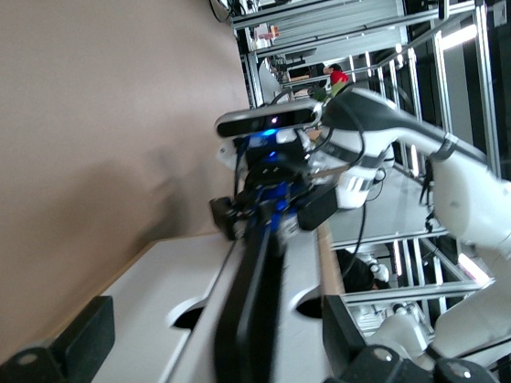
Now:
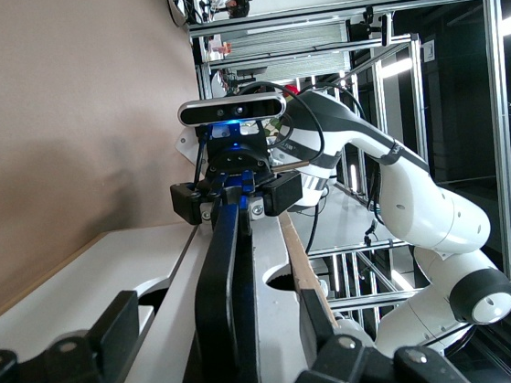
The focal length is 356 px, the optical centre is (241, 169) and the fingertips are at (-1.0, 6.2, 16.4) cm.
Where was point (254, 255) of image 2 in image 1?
[286, 276]
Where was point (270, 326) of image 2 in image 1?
[289, 362]
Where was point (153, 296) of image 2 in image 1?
[190, 316]
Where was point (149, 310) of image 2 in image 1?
[184, 333]
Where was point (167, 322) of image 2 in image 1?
[199, 348]
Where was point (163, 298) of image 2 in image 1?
[197, 319]
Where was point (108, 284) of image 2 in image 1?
[153, 301]
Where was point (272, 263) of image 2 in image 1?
[305, 284]
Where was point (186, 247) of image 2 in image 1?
[225, 262]
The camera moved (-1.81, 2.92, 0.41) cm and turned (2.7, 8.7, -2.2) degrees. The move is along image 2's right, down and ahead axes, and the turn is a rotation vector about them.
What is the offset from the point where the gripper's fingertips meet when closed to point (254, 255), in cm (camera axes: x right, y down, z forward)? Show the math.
In image 1: (286, 276)
Lens distortion: small
Corrected for the turn = (286, 276) rotated by (-2.7, -8.7, 2.2) degrees = (227, 294)
Disparity in y = 294 - 255 = 39 px
Pixels from centre = 294 - 169 = 125 px
Depth = (focal length * move down - pixels from centre * move ahead) / disparity = (356 * 2.92 - 125 * 0.41) / 39 = (1039.52 - 51.25) / 39 = 988.27 / 39 = 25.3 cm
Right of the camera = (x - centre x) * depth / focal length = (254 - 241) * 25.3 / 356 = 0.9 cm
Down from the camera = (y - centre y) * depth / focal length = (255 - 169) * 25.3 / 356 = 6.1 cm
Offset = (right, down, depth) - fingertips = (0.9, 6.1, 25.3) - (-1.0, 6.2, 16.4) = (1.9, -0.1, 8.9) cm
If I closed now, would that point be between the fingertips? no
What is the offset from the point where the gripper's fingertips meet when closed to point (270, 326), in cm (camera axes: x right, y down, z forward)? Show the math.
In image 1: (289, 362)
Lens distortion: small
Corrected for the turn = (289, 362) rotated by (-2.7, -8.7, 2.2) degrees = (227, 383)
Disparity in y = 383 - 326 = 57 px
Pixels from centre = 383 - 169 = 214 px
Depth = (focal length * move down - pixels from centre * move ahead) / disparity = (356 * 2.92 - 214 * 0.41) / 57 = (1039.52 - 87.74) / 57 = 951.78 / 57 = 16.7 cm
Right of the camera = (x - centre x) * depth / focal length = (270 - 241) * 16.7 / 356 = 1.4 cm
Down from the camera = (y - centre y) * depth / focal length = (326 - 169) * 16.7 / 356 = 7.4 cm
Offset = (right, down, depth) - fingertips = (1.4, 7.4, 16.7) - (-1.0, 6.2, 16.4) = (2.4, 1.2, 0.3) cm
If I closed now, would that point be between the fingertips? maybe
